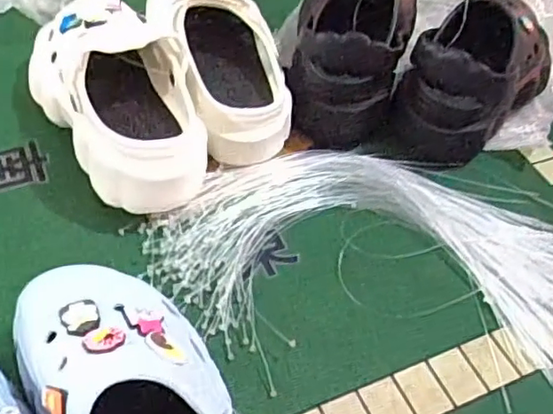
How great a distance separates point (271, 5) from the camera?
75.3 centimetres

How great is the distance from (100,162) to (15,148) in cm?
13.2

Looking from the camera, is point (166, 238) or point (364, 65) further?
point (364, 65)

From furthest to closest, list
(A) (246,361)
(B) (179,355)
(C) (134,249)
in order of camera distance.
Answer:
(C) (134,249) > (A) (246,361) > (B) (179,355)

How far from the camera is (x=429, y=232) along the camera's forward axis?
54.6 cm

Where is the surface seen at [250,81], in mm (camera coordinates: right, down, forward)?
(-25, -121, 587)

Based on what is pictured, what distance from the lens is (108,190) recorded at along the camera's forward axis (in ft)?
1.650

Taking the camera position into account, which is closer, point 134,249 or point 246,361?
point 246,361

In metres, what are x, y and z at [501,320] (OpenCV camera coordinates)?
(0.181, 0.091, 0.504)

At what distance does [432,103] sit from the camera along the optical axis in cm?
57.1

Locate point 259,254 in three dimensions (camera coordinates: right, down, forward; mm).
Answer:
(-14, 40, 520)

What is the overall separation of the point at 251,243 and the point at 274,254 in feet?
0.075

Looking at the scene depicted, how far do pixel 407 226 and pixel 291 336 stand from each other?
151 mm

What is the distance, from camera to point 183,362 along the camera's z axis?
0.365 meters

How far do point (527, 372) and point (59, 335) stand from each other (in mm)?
344

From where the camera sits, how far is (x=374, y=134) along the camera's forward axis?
59.9 centimetres

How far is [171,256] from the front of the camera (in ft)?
1.668

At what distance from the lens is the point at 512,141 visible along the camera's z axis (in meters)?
0.619

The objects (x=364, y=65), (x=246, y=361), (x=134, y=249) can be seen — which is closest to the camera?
(x=246, y=361)

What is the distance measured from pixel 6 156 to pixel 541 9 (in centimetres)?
66.0

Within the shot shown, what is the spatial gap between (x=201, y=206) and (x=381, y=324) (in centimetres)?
18.1

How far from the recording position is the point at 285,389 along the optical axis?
0.452m

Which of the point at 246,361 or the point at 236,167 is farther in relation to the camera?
the point at 236,167
